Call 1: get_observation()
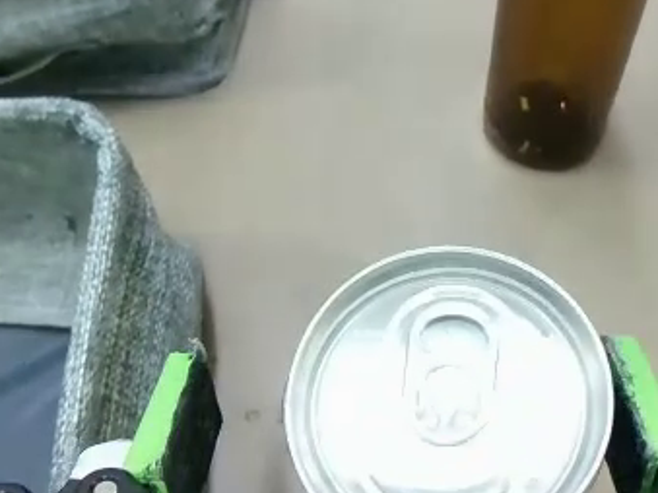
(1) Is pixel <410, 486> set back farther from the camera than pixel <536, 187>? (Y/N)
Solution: N
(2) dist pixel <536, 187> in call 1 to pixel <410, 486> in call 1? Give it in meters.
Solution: 0.196
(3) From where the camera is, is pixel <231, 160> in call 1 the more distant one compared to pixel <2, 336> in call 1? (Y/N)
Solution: Y
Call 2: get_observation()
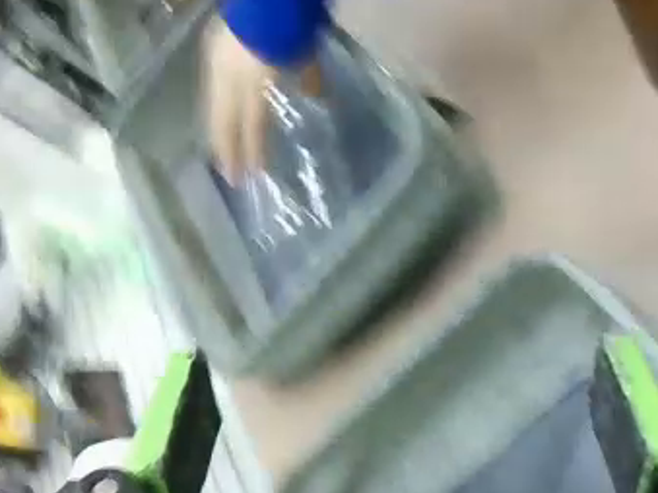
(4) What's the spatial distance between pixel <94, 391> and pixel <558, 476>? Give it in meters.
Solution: 0.536
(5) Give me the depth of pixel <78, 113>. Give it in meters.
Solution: 2.460
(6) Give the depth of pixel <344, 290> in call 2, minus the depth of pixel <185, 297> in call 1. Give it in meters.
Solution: 0.198
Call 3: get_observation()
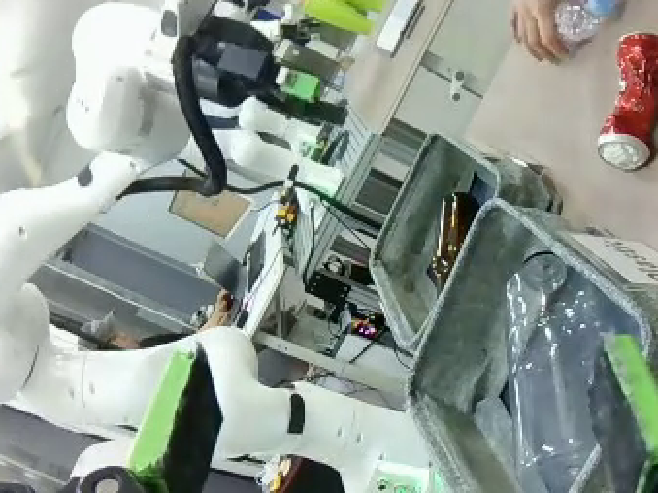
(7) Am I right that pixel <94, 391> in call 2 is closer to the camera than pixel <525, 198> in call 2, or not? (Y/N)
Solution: N
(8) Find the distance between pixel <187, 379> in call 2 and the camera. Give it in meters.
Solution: 0.141
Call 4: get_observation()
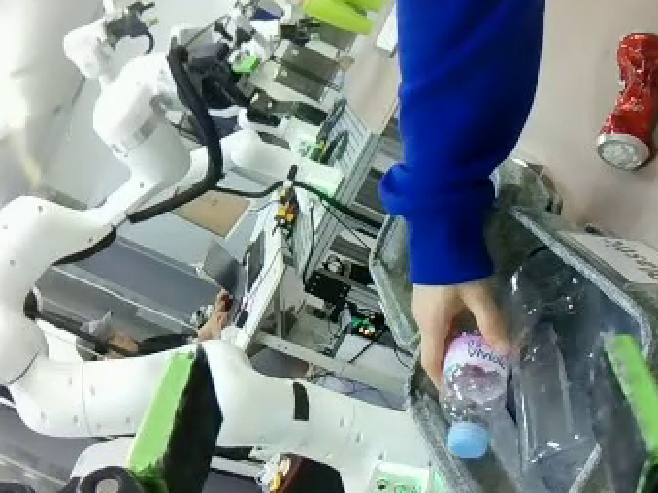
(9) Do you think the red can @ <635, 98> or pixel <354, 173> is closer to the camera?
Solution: red can @ <635, 98>
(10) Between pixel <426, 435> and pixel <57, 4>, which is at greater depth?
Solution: pixel <57, 4>
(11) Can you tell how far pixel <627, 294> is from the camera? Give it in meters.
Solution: 0.413
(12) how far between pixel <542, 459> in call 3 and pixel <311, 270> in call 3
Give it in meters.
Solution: 1.973
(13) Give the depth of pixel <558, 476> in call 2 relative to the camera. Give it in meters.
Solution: 0.364
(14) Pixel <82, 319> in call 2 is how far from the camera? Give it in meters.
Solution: 0.954
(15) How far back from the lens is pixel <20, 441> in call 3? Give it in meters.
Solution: 3.734
